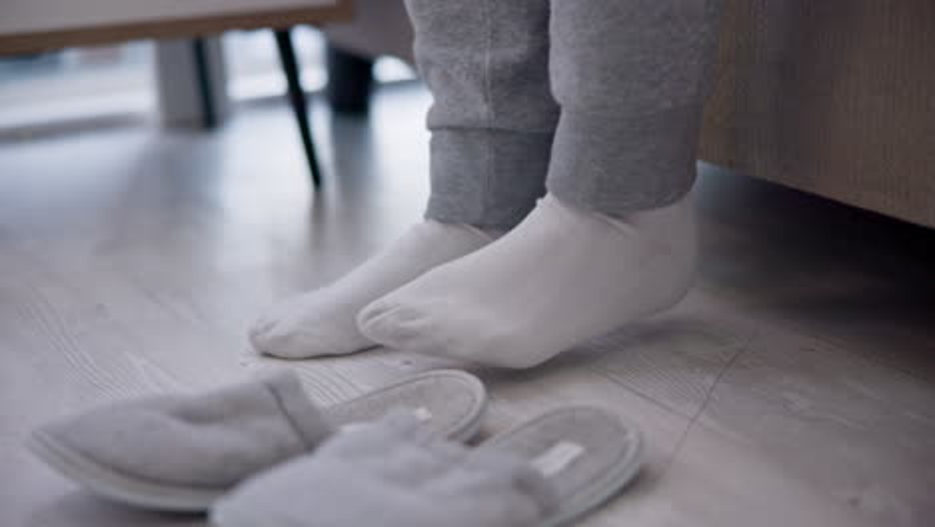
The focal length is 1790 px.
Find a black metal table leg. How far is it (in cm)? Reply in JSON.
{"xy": [298, 100], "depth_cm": 195.0}
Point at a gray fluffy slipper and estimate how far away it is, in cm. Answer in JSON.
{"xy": [234, 436], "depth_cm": 109.2}
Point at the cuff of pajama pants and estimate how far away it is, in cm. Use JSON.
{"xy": [624, 160], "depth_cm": 124.4}
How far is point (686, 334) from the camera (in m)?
1.38
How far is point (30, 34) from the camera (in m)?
1.70
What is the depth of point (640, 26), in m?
1.20
